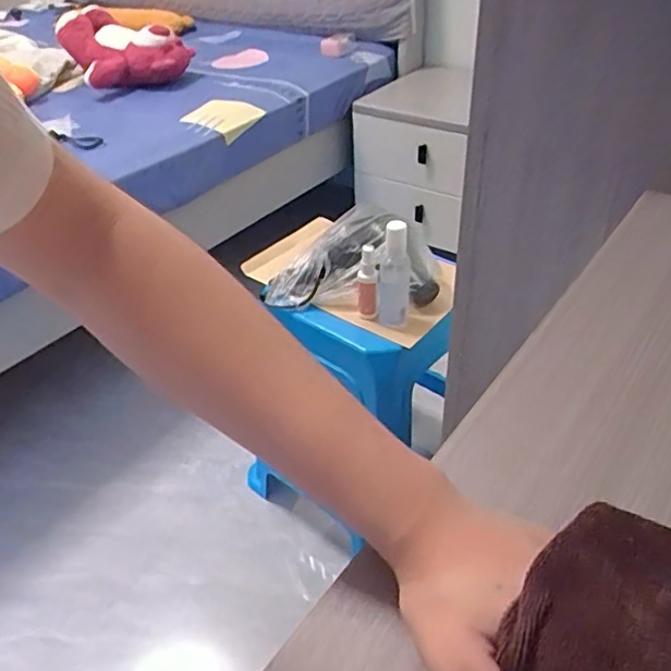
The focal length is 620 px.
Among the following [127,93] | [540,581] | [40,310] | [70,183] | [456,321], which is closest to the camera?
[540,581]

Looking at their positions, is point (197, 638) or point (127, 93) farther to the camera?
point (127, 93)

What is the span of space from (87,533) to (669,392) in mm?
1182

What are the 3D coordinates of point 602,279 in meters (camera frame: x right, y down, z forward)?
(0.185, -0.039, 0.426)

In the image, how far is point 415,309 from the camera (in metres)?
0.938

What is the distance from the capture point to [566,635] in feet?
0.670

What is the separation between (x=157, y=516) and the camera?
4.158 feet

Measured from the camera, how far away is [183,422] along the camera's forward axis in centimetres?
154.2

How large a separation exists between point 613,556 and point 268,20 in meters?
2.166

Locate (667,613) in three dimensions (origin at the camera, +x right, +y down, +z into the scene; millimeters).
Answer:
(117, 98, 218)

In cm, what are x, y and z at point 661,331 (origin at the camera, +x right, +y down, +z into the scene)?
(20.5, -0.2, 38.7)

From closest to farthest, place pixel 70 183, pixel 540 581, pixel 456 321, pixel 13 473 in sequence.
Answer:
pixel 540 581 → pixel 70 183 → pixel 456 321 → pixel 13 473

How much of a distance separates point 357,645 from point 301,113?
153.9cm

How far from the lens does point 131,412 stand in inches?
61.64

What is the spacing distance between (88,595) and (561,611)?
112.8cm

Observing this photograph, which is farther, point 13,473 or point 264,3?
point 264,3

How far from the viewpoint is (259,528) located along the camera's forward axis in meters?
1.219

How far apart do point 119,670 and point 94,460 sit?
0.535 m

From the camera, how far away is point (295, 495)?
4.141 feet

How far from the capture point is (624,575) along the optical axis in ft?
0.742

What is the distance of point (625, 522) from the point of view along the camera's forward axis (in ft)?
0.837

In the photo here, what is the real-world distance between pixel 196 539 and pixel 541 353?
999mm

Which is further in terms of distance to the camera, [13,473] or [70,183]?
[13,473]
